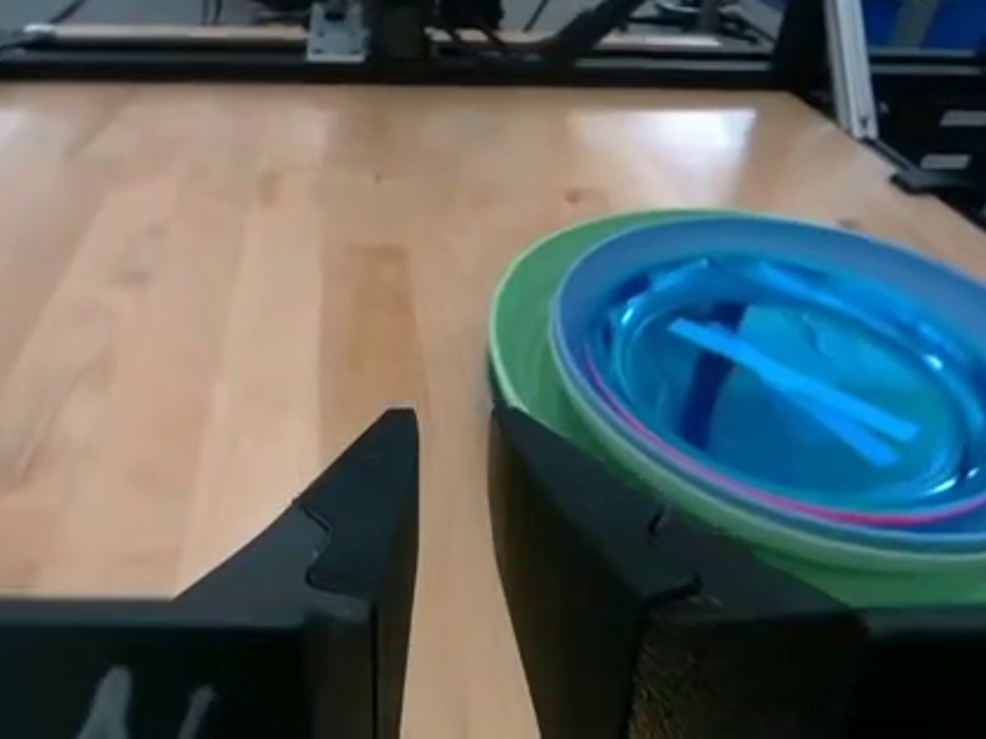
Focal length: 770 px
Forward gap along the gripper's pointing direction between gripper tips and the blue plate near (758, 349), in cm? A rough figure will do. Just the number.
21

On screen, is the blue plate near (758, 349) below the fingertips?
no

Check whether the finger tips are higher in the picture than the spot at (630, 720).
yes

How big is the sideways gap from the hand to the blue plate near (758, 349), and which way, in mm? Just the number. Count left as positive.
-150

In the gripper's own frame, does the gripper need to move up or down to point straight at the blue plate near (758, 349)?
down

